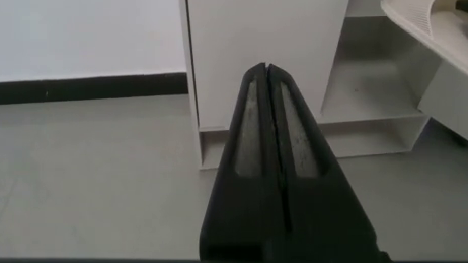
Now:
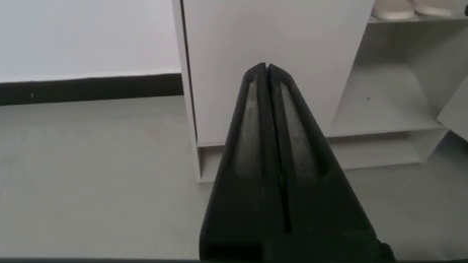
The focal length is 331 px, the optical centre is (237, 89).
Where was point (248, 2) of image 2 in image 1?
out of view
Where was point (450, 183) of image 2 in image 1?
[434, 169]
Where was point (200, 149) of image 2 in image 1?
[201, 134]
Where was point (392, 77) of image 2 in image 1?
[377, 72]
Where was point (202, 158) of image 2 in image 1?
[203, 144]
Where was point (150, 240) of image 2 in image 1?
[156, 220]
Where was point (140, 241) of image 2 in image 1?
[147, 221]
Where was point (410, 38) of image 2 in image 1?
[393, 36]
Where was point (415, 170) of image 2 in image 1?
[402, 157]
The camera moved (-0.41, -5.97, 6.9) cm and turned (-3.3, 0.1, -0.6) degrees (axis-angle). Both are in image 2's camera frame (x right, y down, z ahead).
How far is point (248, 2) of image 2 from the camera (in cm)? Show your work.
Match in image 1: out of view, so can't triangulate
Depth: about 41.2 cm
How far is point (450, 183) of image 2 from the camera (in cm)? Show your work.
Match in image 1: (434, 169)
Lens distortion: small
Without the rotation = (434, 169) rotated by (3.3, -0.1, 0.6) degrees = (430, 151)
Disparity in y = 151 - 183 = -32 px
Pixels from centre = 151 - 89 = 62 px
Depth = (focal length * move down - pixels from centre * move ahead) / disparity = (331 * (-5.97) - 62 * 6.9) / (-32) = (-1976.07 - 427.8) / (-32) = -2403.87 / (-32) = 75.1 cm
